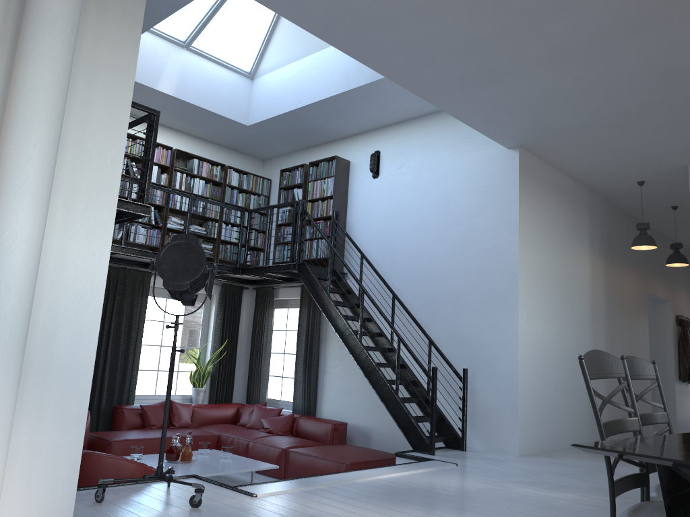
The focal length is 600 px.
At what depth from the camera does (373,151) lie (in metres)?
8.25

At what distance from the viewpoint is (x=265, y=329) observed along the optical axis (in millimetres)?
8934

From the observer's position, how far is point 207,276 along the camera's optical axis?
382 centimetres

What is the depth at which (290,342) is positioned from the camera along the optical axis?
8896 mm

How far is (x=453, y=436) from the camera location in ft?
20.4

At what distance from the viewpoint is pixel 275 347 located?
911 centimetres

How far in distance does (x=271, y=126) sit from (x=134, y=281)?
283cm

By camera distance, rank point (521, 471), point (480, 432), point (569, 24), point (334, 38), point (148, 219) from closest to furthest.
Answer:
point (569, 24)
point (334, 38)
point (521, 471)
point (480, 432)
point (148, 219)

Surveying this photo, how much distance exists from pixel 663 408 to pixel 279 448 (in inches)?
197

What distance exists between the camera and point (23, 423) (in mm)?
2764

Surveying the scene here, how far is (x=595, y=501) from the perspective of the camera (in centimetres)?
412

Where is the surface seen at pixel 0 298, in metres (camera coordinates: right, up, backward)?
(-1.43, -0.27, -2.48)

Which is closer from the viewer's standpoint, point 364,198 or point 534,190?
point 534,190

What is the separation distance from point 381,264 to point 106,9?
5110mm

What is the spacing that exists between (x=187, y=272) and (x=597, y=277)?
6183 millimetres

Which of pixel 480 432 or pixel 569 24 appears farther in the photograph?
pixel 480 432

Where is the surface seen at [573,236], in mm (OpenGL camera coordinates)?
(2901, -26, -7572)

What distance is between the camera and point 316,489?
13.1 feet

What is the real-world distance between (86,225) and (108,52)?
96 cm

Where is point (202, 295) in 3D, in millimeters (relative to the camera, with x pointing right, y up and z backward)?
(-2153, -917, -9021)

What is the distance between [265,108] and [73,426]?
5.98 m

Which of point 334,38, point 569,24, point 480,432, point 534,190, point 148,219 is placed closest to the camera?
point 569,24
